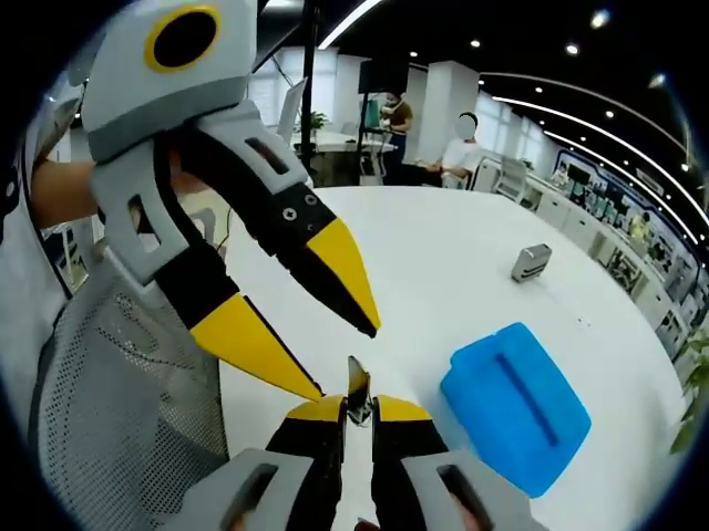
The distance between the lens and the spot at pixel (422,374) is 233 millimetres.
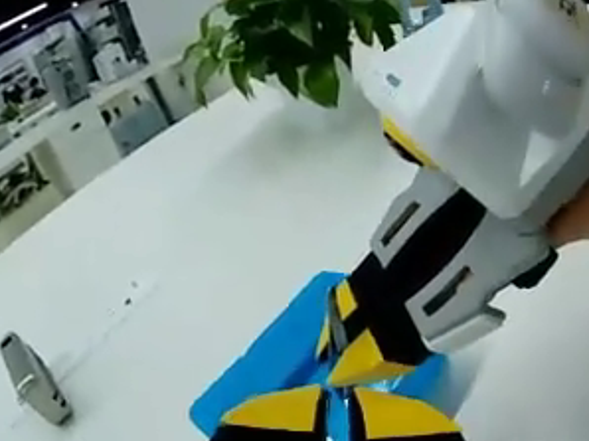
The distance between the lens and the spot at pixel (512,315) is 301 millimetres.
